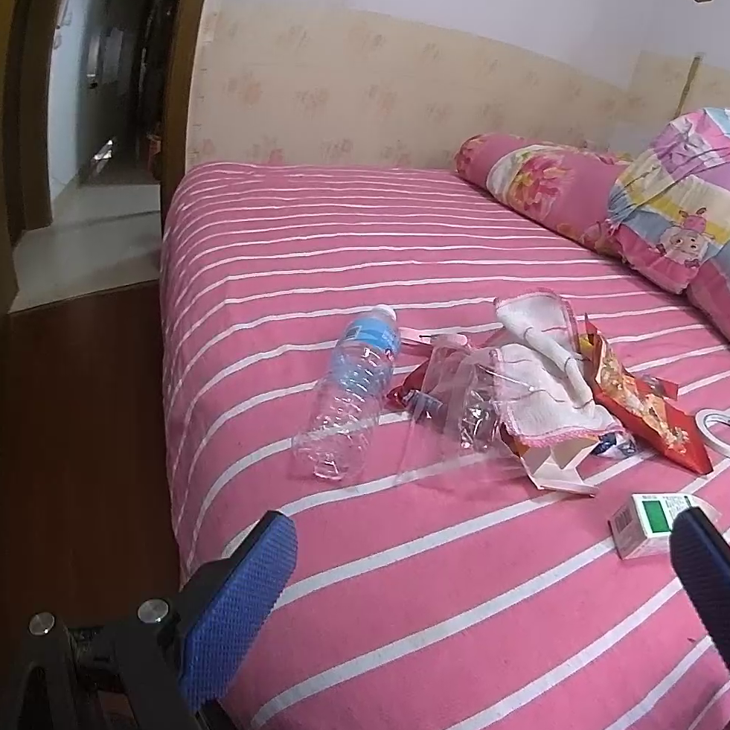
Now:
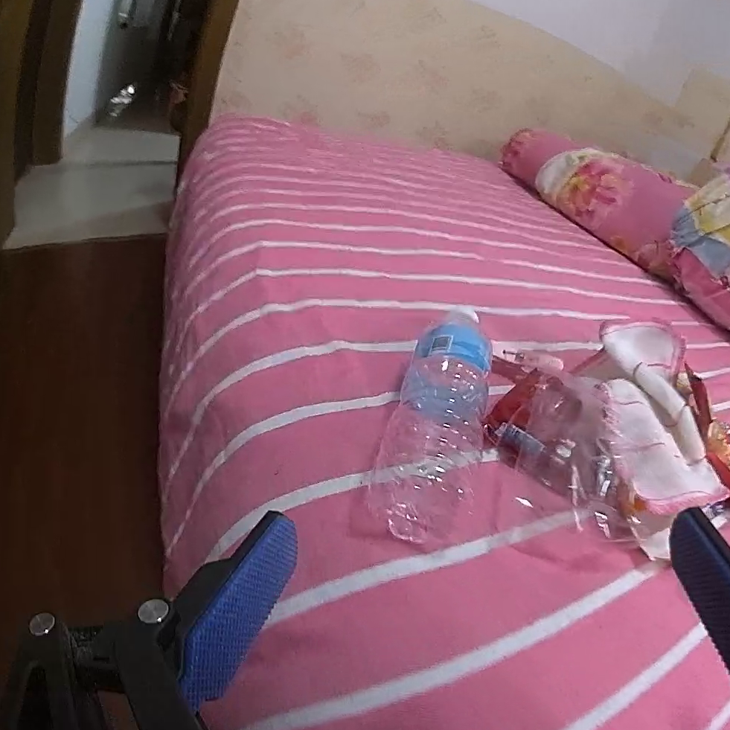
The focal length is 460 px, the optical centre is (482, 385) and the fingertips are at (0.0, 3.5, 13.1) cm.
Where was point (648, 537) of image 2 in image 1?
[535, 470]
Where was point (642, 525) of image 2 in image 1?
[527, 460]
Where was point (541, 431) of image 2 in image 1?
[437, 391]
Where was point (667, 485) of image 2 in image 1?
[544, 424]
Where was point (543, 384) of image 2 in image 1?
[443, 355]
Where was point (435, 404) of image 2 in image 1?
[348, 379]
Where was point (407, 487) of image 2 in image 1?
[330, 442]
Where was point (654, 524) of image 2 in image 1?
[535, 457]
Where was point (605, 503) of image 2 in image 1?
[500, 447]
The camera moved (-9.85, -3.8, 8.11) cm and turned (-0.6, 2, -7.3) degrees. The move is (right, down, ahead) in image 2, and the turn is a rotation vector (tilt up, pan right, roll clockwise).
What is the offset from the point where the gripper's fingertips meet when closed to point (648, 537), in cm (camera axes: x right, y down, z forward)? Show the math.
In image 1: (535, 470)
Lens distortion: too large to triangulate
Depth ≈ 31.6 cm
Right of the camera ≈ 12.5 cm
Down from the camera ≈ 11.4 cm
From the fingertips = (right, down, depth) - fingertips = (12.5, 11.4, 31.6) - (0.0, 3.5, 13.1) = (12.5, 7.9, 18.5) cm
Is that point where the fingertips would close? no
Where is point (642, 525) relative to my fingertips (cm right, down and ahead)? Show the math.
In image 1: (527, 460)
Lens distortion: too large to triangulate
Depth ≈ 31.9 cm
Right of the camera ≈ 12.0 cm
Down from the camera ≈ 10.5 cm
From the fingertips = (right, down, depth) - fingertips = (12.0, 10.5, 31.9) - (0.0, 3.5, 13.1) = (12.0, 7.0, 18.8) cm
Is that point where the fingertips would close? no
